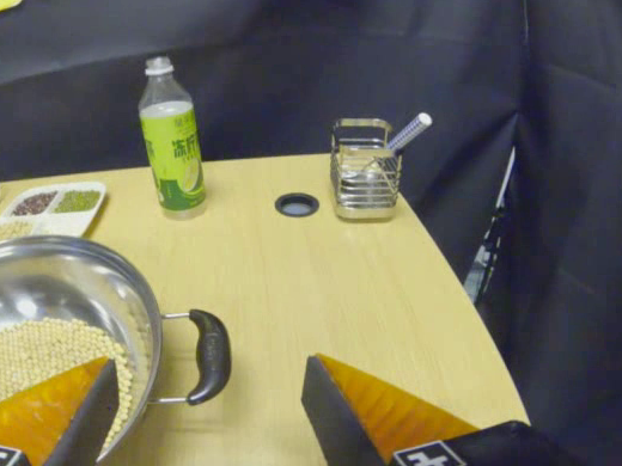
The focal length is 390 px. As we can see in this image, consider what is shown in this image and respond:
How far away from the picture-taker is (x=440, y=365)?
289 millimetres

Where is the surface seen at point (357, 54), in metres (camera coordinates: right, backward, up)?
(0.104, -0.639, 0.364)

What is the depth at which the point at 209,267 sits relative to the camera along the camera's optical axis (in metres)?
0.388

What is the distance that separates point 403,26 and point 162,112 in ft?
1.674

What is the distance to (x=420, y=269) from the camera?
386mm

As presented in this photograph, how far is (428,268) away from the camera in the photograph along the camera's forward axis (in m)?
0.388

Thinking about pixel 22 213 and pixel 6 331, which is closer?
pixel 6 331

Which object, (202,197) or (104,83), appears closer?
(202,197)

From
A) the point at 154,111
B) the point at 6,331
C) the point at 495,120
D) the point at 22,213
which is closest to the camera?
the point at 6,331

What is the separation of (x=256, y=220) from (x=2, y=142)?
1.958 ft

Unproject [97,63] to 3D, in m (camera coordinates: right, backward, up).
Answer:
(-0.366, -0.552, 0.352)

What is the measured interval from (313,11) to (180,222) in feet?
1.576

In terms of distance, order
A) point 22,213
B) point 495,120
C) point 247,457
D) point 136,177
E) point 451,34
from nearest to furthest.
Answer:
1. point 247,457
2. point 22,213
3. point 136,177
4. point 451,34
5. point 495,120

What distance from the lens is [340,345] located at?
30.8 cm

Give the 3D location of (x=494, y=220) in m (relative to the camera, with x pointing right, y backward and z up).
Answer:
(0.488, -0.929, 0.031)

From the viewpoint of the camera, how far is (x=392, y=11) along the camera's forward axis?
23.38 inches

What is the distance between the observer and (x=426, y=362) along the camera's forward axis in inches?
11.48

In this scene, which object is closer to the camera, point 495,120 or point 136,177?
point 136,177

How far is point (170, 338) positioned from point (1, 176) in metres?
0.666

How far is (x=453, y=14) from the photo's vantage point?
0.602 meters

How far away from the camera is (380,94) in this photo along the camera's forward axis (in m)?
0.695

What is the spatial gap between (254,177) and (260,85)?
22.9 centimetres

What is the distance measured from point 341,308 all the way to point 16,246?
0.305m
